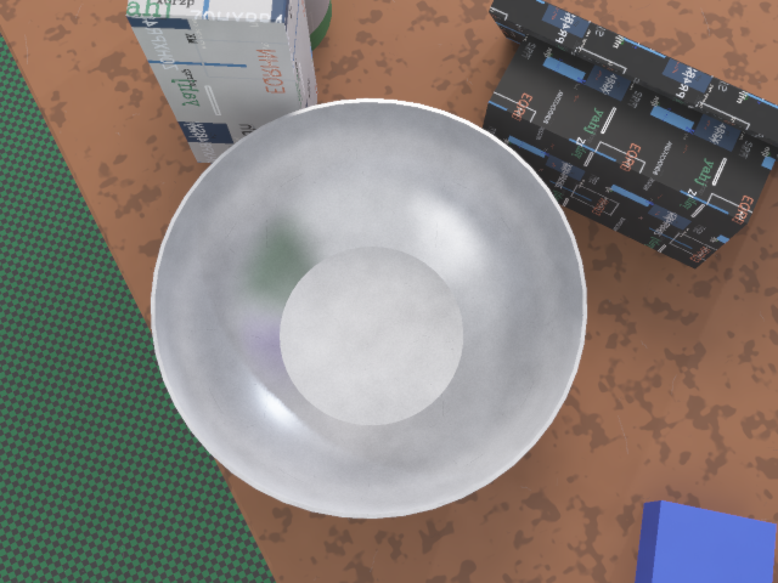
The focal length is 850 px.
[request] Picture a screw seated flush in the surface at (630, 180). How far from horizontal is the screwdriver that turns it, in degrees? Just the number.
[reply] 0
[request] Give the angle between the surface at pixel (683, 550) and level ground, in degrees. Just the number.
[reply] 0
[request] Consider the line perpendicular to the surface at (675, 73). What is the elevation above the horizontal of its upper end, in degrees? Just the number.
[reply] 61
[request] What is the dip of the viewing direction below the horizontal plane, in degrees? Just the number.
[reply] 74
